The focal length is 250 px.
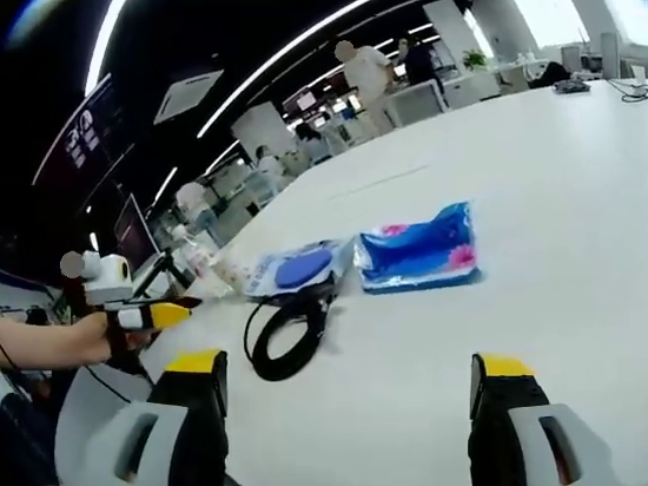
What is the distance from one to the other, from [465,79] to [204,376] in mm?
3282

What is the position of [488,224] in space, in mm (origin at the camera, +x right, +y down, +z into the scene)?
(183, -21, 234)

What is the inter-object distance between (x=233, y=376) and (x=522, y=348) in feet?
0.997

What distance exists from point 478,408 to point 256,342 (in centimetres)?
27.0

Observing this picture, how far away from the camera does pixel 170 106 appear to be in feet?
8.448

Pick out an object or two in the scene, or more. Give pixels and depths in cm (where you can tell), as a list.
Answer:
- packet (296, 268): 37.9 cm
- black cable (284, 334)

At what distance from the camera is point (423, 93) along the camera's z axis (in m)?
1.539

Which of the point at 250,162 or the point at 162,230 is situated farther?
the point at 250,162

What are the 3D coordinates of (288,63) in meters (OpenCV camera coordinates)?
(-0.870, -3.893, 4.347)

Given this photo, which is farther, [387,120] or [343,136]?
[343,136]

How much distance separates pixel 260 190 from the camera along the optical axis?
3.455 meters

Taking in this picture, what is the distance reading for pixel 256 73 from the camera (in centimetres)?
361.0

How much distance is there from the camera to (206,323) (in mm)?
438

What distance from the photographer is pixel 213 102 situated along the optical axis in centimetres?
401.8

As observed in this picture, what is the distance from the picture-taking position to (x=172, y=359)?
0.401 meters

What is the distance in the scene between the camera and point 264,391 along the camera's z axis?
221 millimetres

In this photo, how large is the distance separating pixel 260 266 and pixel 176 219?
5713mm

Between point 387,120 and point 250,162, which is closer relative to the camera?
point 387,120
